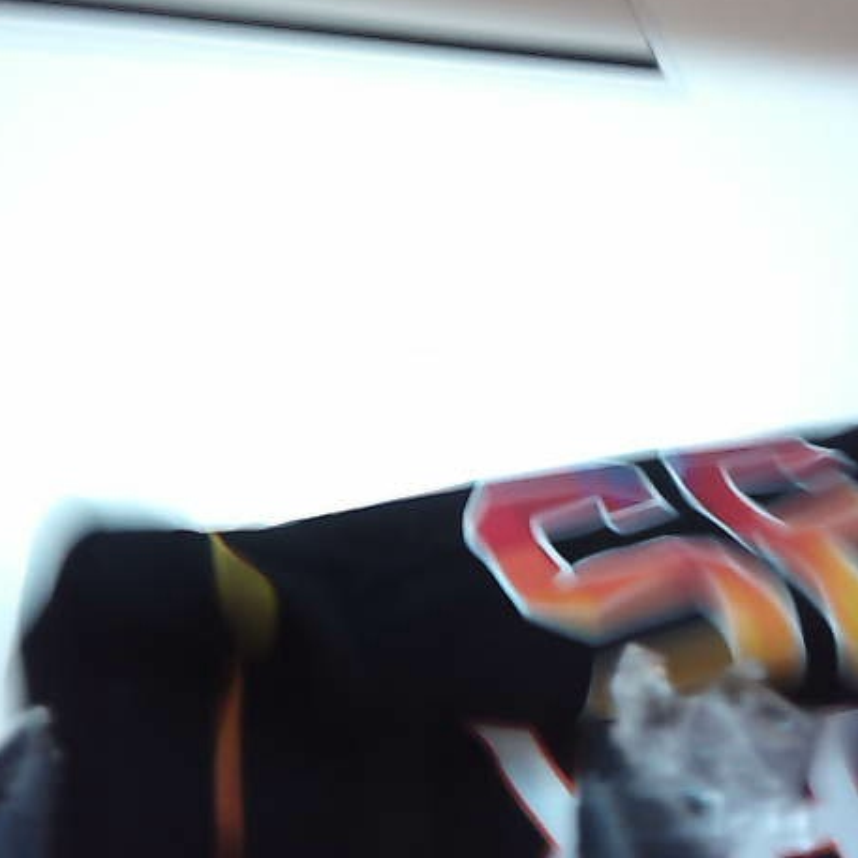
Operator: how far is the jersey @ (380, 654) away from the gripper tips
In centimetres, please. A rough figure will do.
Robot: 15 centimetres
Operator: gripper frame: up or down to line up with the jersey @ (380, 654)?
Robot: down
